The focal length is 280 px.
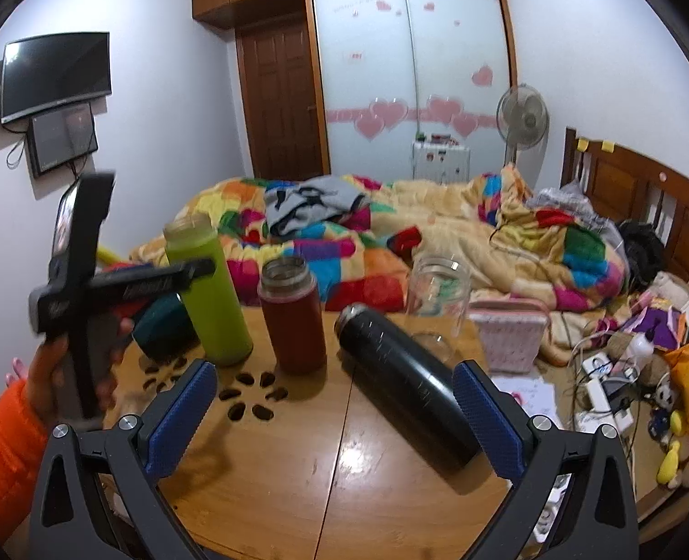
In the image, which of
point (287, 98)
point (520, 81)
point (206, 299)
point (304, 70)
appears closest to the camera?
point (206, 299)

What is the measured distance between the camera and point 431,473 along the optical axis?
198mm

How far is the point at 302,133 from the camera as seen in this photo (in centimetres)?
256.7

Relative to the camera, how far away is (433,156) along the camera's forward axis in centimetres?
157.7

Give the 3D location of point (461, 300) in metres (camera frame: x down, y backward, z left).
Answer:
(0.020, -0.261, -0.116)

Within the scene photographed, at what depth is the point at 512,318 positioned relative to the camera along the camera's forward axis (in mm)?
435

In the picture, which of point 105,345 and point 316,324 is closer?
point 105,345

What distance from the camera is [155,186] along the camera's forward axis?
1487mm

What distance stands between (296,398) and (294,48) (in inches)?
118.93

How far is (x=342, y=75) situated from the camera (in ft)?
5.665

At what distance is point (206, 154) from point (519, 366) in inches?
100.02

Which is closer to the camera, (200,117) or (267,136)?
(200,117)

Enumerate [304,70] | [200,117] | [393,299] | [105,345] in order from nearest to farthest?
1. [105,345]
2. [393,299]
3. [200,117]
4. [304,70]

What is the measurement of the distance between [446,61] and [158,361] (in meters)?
2.376

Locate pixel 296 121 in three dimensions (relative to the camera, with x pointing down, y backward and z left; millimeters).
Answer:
(-1617, -2499, 470)

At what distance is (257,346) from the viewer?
35.4 cm

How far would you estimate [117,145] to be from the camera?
108.4cm

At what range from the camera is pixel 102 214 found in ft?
0.451

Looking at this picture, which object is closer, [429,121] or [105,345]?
[105,345]

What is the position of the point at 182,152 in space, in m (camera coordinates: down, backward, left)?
(-0.985, -1.727, 1.222)

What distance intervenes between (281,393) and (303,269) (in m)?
0.141

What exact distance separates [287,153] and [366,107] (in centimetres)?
113.8

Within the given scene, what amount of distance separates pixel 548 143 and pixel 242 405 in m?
2.086
